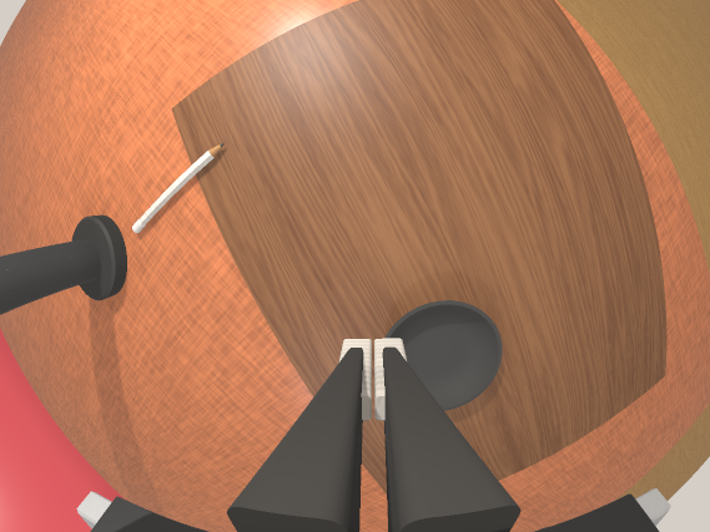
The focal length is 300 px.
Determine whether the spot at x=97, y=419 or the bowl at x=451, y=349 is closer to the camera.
bowl at x=451, y=349
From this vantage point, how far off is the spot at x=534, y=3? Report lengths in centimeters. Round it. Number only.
17
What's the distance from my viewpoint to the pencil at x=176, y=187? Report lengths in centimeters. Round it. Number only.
22
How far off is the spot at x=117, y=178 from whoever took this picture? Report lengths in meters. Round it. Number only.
0.24
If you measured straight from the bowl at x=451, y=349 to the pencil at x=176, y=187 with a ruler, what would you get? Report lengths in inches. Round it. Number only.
11
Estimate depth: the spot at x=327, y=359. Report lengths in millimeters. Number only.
246
